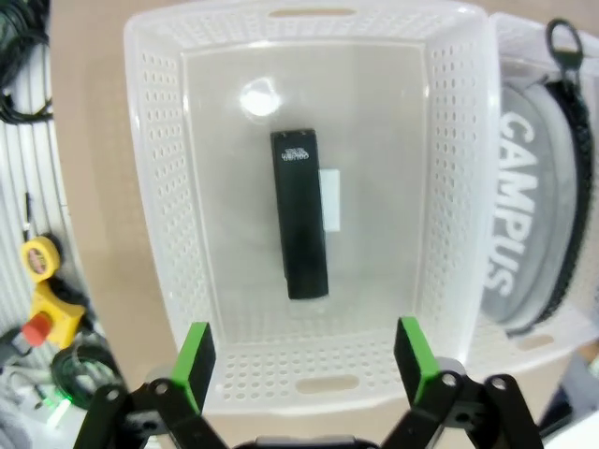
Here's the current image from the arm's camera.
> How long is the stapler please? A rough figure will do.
It's about 112 millimeters long.
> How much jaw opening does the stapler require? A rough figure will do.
Around 29 millimeters, I'd say.
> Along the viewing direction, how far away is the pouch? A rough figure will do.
Looks like 222 millimeters.
